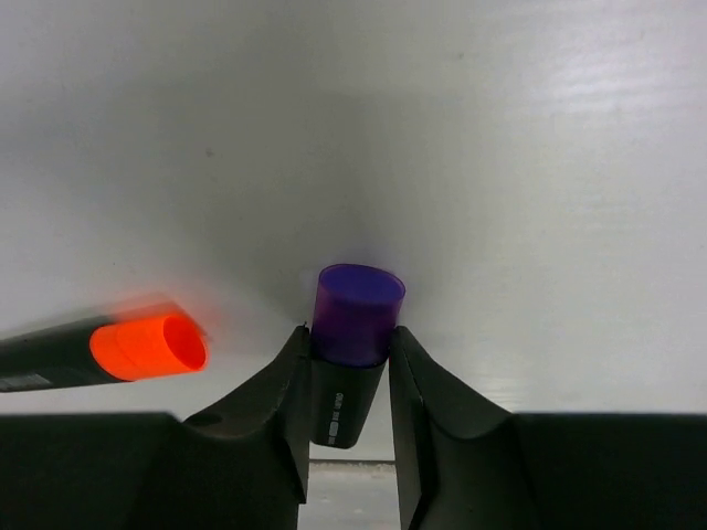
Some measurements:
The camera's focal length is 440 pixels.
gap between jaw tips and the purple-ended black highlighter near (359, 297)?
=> Roughly 29 mm.
